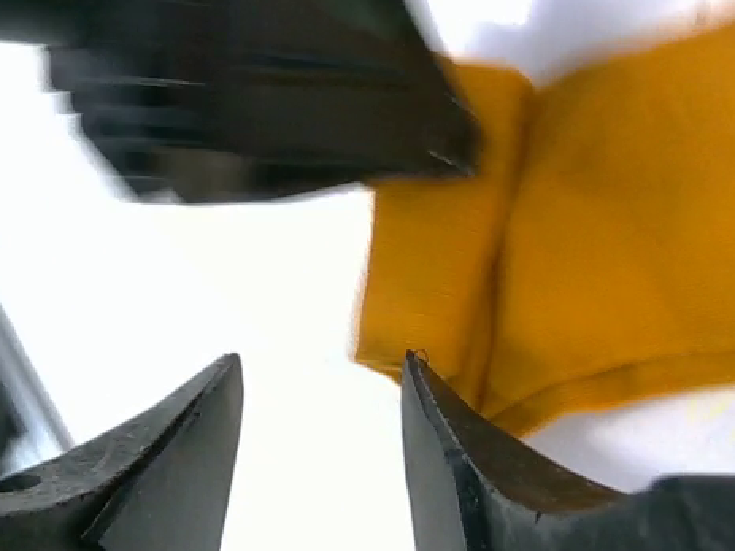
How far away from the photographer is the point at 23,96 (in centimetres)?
32.3

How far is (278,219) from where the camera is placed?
0.224 meters

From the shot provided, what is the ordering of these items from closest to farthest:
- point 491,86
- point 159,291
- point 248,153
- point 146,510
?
point 146,510 < point 248,153 < point 491,86 < point 159,291

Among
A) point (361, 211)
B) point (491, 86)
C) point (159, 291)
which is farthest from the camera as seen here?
point (159, 291)

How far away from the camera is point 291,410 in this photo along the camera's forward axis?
0.216 meters

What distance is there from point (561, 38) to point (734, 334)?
0.085 metres

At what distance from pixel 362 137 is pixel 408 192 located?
1.33 inches

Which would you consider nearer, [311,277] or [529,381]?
[529,381]

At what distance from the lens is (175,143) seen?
0.094 meters

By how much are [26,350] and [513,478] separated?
0.310 metres

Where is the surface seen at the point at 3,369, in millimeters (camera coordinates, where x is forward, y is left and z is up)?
(323, 195, -50)

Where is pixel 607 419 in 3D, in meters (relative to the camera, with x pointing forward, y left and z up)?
(0.160, -0.061, -0.037)

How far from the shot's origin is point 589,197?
159 mm

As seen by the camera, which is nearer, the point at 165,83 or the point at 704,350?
the point at 165,83

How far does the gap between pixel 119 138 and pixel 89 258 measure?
0.711 feet

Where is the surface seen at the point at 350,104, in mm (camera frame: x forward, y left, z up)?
(133, 4, 36)

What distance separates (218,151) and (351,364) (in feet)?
0.371

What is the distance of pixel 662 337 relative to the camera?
0.147 m

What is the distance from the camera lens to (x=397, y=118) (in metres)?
0.142

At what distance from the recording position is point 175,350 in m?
0.254

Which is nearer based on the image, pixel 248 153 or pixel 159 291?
pixel 248 153

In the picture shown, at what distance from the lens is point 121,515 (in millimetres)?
72

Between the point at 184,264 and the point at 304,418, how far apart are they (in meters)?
0.085
